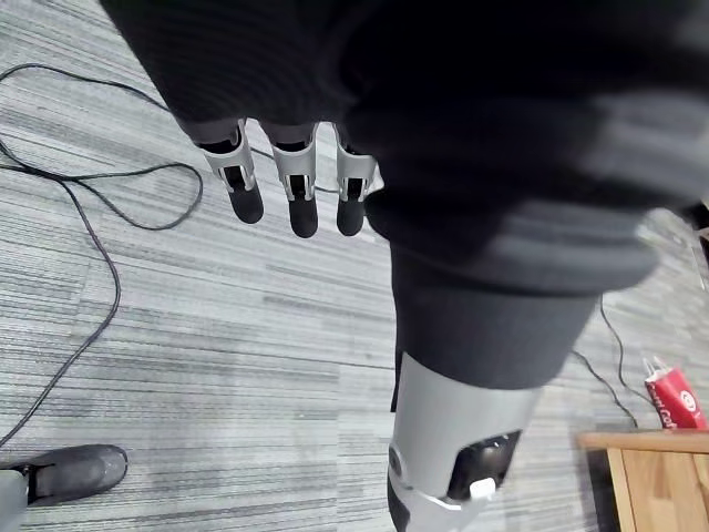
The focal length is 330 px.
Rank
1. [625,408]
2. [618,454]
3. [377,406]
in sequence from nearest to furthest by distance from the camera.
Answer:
[377,406]
[618,454]
[625,408]

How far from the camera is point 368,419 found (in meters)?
0.713

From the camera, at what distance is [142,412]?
1.750ft

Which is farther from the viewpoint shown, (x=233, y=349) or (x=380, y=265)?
(x=380, y=265)

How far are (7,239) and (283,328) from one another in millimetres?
460

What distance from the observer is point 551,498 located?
36.70 inches

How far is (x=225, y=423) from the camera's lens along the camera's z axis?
0.583 m

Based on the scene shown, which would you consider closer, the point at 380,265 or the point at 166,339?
the point at 166,339

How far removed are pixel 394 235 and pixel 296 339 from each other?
65.6 centimetres

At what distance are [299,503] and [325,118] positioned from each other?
701 millimetres

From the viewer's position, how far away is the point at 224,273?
2.144ft

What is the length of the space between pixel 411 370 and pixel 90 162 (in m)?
0.777

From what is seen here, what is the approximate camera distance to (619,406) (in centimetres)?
127.2

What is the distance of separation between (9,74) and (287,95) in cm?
87.1

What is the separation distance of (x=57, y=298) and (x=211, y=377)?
268 mm

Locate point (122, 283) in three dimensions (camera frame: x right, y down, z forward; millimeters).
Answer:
(-410, 11, 573)

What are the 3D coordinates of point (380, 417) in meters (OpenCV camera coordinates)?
(0.040, 0.307, 0.730)

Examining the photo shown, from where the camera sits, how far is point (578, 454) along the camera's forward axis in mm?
1056

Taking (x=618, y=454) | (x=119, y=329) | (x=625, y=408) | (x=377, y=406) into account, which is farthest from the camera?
(x=625, y=408)

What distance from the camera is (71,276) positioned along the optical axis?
548mm

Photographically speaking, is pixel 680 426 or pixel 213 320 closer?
pixel 213 320

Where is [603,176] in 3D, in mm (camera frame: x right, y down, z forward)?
(33, -14, 46)

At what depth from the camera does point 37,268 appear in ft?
1.740
